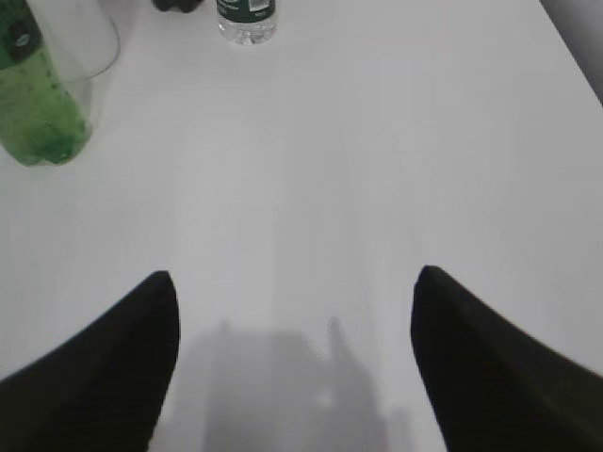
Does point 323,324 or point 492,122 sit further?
point 492,122

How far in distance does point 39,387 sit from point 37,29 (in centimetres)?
28.4

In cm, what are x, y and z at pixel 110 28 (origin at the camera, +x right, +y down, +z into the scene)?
(-16.8, -15.8, 40.7)

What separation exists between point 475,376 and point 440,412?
0.02 m

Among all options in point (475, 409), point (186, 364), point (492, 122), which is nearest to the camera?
point (475, 409)

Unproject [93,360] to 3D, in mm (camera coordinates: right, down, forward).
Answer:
(-35, 26, 79)

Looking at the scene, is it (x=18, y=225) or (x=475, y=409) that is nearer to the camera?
(x=475, y=409)

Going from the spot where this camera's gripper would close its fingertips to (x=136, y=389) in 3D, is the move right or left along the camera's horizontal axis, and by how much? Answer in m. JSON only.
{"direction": "left", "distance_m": 0.032}

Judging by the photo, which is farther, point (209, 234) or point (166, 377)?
point (209, 234)

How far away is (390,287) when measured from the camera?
29.4cm

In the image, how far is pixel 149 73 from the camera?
41.0 cm

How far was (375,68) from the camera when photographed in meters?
0.42

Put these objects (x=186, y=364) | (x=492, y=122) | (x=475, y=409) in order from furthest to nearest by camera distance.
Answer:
1. (x=492, y=122)
2. (x=186, y=364)
3. (x=475, y=409)

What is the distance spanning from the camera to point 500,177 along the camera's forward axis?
0.35 m

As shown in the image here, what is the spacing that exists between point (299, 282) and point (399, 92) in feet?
0.67

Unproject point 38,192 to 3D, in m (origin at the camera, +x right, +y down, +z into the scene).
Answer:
(-0.188, -0.012, 0.329)

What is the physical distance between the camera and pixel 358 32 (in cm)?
45.5

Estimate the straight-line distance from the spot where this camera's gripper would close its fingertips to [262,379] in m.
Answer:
0.16

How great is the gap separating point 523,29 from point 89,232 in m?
0.44

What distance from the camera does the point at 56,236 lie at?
0.31 m

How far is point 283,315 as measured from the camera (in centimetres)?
28.1

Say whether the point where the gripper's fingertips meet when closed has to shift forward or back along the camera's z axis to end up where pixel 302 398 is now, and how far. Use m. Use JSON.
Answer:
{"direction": "forward", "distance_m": 0.132}

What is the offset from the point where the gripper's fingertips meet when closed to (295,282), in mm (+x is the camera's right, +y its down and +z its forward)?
(-4, 21, 173)

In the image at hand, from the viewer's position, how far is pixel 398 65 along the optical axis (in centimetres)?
42.7

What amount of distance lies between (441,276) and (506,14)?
0.46 meters

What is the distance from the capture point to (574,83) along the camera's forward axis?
0.42 m

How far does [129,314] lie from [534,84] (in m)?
0.42
